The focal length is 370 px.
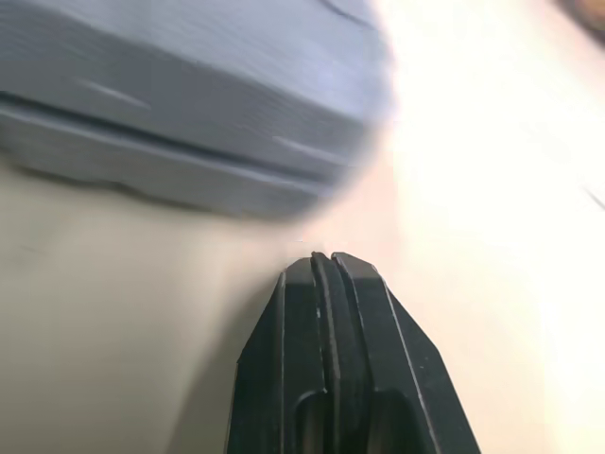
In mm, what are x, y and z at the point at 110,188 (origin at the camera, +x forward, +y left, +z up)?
(86, 44, 9)

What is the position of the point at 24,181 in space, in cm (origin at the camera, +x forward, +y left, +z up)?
(7.8, 5.9, 1.0)

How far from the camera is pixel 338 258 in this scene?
87 mm

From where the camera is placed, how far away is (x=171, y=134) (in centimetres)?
6.9

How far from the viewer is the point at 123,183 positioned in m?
0.08

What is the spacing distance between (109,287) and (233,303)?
0.03m

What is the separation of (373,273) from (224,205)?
3.9 centimetres

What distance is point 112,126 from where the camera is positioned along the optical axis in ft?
0.22

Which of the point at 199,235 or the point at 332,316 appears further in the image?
the point at 199,235

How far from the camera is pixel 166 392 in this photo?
0.241ft

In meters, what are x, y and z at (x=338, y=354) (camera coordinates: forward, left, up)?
(0.061, -0.006, -0.021)

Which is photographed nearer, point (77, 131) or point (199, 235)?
point (77, 131)

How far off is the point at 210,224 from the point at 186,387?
38mm

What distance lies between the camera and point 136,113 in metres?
0.07

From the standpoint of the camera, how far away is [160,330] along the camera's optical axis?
3.06 inches

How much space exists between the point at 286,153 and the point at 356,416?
0.05 metres

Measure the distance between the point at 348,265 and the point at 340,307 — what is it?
0.02 meters

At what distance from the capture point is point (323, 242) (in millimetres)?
103

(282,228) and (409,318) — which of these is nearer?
(409,318)

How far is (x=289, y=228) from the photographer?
0.10m

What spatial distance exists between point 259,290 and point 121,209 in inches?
1.45
